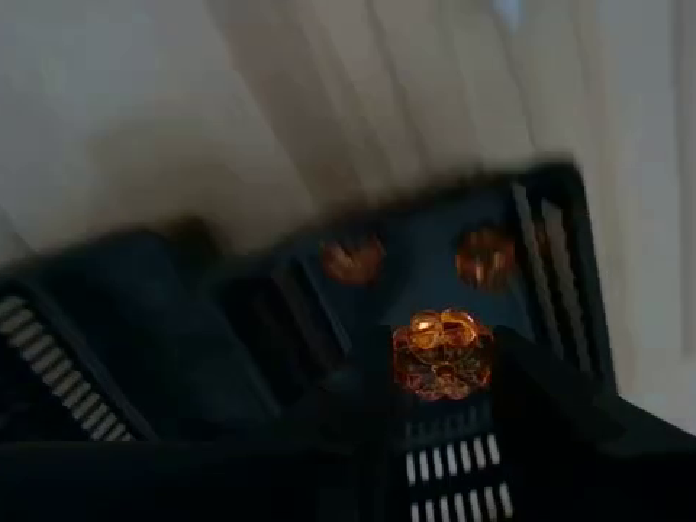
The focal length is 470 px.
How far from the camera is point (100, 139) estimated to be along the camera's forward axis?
0.178 meters

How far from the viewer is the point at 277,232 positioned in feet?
0.616

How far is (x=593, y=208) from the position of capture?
6.72 inches

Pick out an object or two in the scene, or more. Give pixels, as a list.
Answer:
- black tray (540, 239)

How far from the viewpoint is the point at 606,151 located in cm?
16.1

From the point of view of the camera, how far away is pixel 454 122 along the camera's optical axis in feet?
0.532

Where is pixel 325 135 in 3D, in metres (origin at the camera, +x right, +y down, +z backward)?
(-0.008, -0.045, -0.169)

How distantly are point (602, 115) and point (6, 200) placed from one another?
224 millimetres

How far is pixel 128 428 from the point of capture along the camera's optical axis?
235 mm

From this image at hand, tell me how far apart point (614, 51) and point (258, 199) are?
13.4 centimetres

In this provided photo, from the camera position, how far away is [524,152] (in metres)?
0.164

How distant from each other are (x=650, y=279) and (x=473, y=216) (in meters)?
0.081

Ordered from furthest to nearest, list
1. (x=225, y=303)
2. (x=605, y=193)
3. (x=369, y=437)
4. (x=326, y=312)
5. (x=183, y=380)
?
(x=183, y=380), (x=326, y=312), (x=605, y=193), (x=225, y=303), (x=369, y=437)

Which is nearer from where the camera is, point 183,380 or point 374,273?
point 374,273

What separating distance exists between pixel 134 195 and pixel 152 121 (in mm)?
30

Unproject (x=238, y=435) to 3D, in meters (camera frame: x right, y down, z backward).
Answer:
(-0.053, 0.086, -0.236)

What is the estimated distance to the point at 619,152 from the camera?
0.161 m

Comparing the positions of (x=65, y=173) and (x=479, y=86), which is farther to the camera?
(x=65, y=173)
